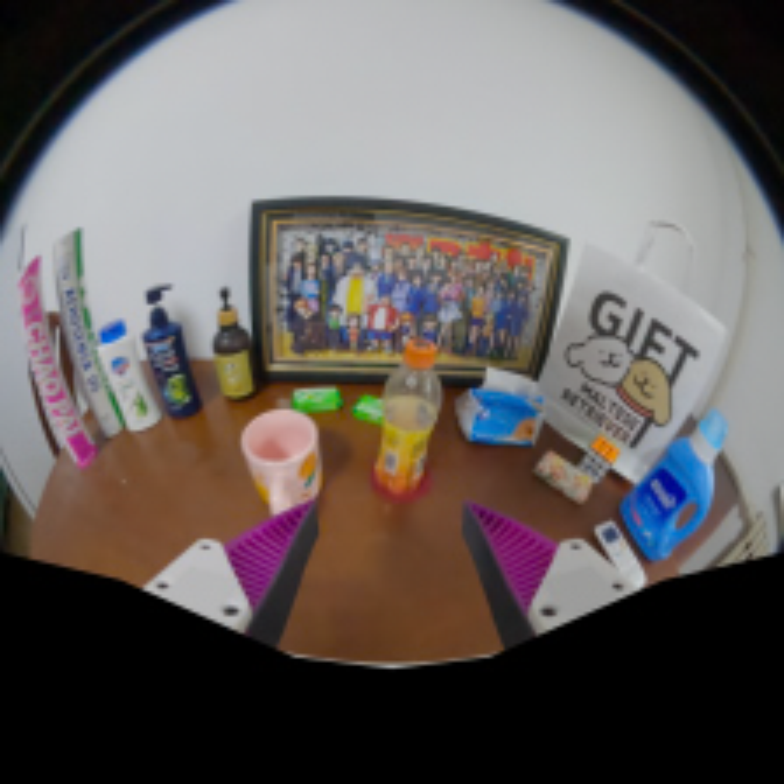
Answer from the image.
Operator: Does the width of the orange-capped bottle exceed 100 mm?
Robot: No.
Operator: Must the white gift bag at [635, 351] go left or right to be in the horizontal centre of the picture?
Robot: Left.
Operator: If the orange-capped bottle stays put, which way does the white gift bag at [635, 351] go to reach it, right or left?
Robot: Left.
